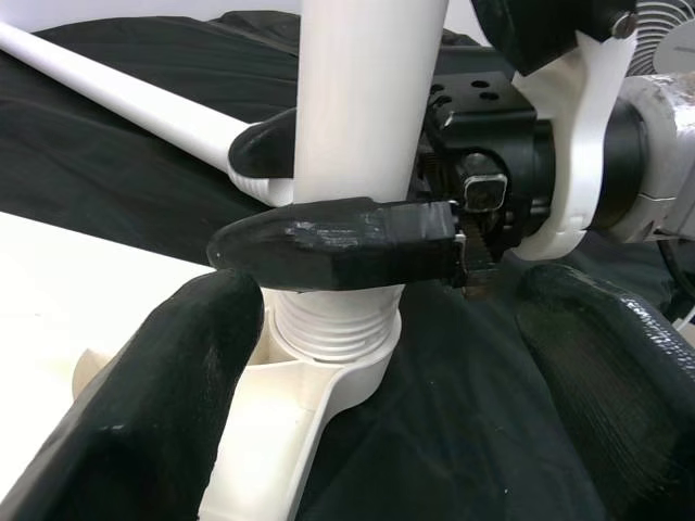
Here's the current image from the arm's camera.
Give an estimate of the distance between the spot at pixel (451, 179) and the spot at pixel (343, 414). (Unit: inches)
It's about 4.4 in.
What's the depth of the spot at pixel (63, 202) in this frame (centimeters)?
The depth is 25.7 cm.
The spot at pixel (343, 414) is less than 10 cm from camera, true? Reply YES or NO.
NO
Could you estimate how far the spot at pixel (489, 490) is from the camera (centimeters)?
About 16.8 cm from the camera.
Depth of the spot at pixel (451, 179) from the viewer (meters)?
0.128 m or so.
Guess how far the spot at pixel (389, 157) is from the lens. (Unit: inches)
Its depth is about 4.8 in.
